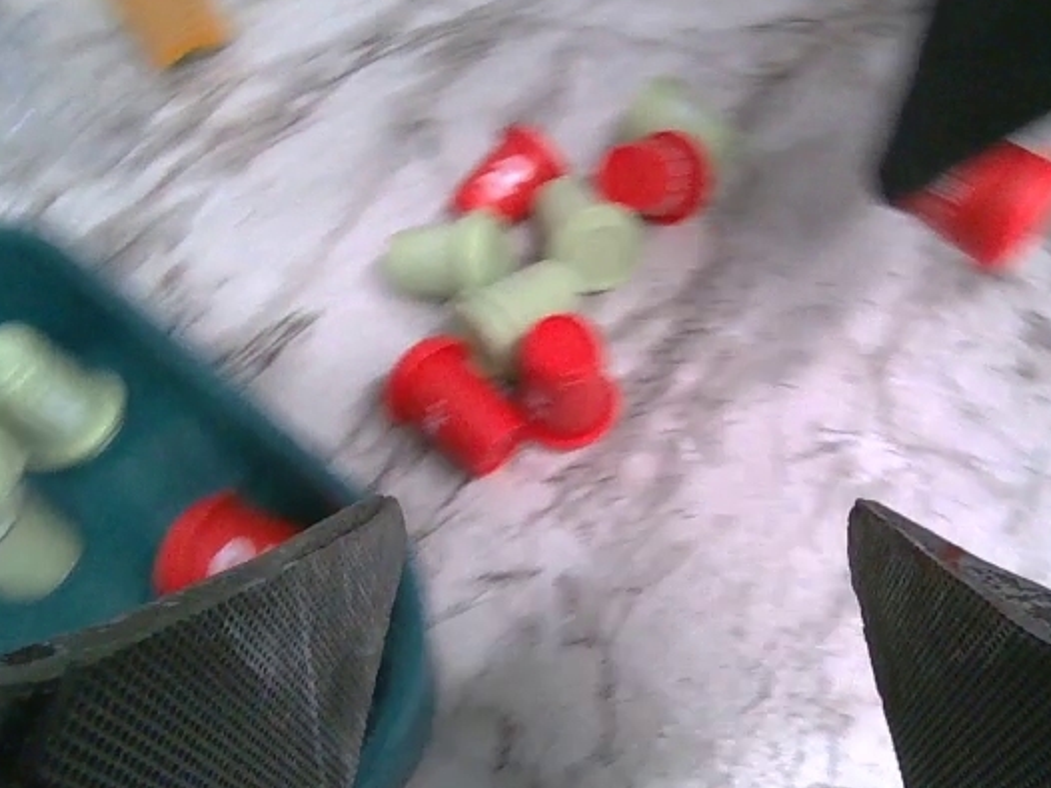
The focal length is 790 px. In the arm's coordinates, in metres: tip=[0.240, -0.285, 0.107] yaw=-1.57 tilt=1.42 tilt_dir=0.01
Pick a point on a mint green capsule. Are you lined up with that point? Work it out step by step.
Mint green capsule: pixel (64, 409)
Going straight down, the gripper lands at: (612, 656)
Gap right in the image ~ -0.185 m
Gap up in the image ~ 0.075 m
Image right, in the arm's axes = (cos(yaw), sin(yaw)) = (cos(-1.57), sin(-1.57)) = (0.001, -1.000)
Image up, in the arm's axes = (-sin(yaw), cos(yaw)) = (1.000, 0.001)
Move = gap right * image right + gap up * image up = -0.185 * (0.001, -1.000) + 0.075 * (1.000, 0.001) = (0.075, 0.185) m
Target = tip + move = (0.240, -0.285) + (0.075, 0.185) = (0.315, -0.100) m
Distance to move = sqrt(0.075**2 + 0.185**2) = 0.200 m
Lined up (within 0.02 m)? 0.200 >= 0.02, so no
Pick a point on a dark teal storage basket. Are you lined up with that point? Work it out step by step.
Dark teal storage basket: pixel (194, 439)
Going straight down, the gripper lands at: (612, 656)
Gap right in the image ~ -0.148 m
Gap up in the image ~ 0.073 m
Image right, in the arm's axes = (cos(yaw), sin(yaw)) = (cos(-1.57), sin(-1.57)) = (0.001, -1.000)
Image up, in the arm's axes = (-sin(yaw), cos(yaw)) = (1.000, 0.001)
Move = gap right * image right + gap up * image up = -0.148 * (0.001, -1.000) + 0.073 * (1.000, 0.001) = (0.073, 0.148) m
Target = tip + move = (0.240, -0.285) + (0.073, 0.148) = (0.313, -0.137) m
Distance to move = sqrt(0.073**2 + 0.148**2) = 0.165 m
Lined up (within 0.02 m)? 0.165 >= 0.02, so no
